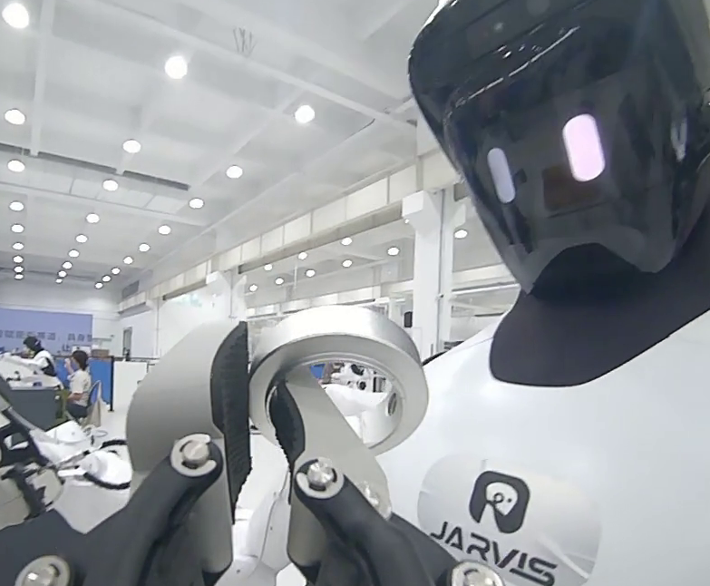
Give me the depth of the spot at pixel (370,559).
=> 0.2 ft
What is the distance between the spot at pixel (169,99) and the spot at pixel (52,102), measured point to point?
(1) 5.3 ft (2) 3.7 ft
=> 1
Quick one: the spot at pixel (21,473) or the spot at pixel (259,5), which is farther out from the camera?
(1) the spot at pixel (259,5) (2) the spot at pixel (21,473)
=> 1
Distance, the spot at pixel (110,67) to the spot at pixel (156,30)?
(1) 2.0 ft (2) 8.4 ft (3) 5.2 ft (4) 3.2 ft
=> 4
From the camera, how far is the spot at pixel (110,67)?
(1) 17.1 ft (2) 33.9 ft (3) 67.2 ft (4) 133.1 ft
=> 1
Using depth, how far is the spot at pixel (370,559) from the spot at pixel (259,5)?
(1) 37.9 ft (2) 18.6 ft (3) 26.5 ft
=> 2
